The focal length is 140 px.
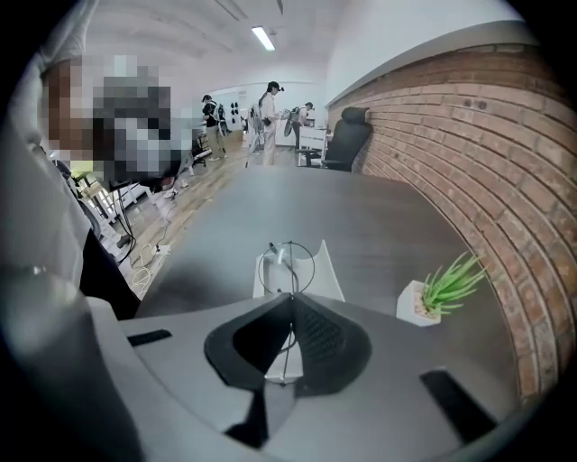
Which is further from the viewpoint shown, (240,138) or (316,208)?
(240,138)

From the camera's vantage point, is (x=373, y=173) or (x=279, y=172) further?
(x=373, y=173)

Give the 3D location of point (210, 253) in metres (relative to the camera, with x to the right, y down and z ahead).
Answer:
(-0.149, 0.050, 0.226)

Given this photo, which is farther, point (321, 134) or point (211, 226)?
point (321, 134)

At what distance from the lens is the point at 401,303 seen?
0.492 feet

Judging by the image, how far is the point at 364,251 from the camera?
0.241m

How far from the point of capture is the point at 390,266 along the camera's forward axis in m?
0.214

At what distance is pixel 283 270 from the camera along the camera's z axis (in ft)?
0.677

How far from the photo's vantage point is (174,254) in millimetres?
216

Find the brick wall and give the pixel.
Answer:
(470,135)

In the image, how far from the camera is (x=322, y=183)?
1.517 feet

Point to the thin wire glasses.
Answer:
(291, 268)

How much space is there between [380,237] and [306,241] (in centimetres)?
16.7

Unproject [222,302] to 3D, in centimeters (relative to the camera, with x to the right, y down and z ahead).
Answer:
(-9.7, 10.9, 16.4)

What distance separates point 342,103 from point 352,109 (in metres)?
1.450

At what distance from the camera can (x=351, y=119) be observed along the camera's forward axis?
3.594 ft

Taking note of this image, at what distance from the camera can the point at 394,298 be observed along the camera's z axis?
0.169 m

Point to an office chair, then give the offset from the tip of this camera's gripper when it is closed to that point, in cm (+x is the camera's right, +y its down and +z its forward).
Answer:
(347, 135), offset (57.3, -95.8, 105.5)

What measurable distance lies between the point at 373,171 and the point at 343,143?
1.549 ft

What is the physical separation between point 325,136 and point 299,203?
1.691 m

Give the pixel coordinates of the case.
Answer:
(327, 270)
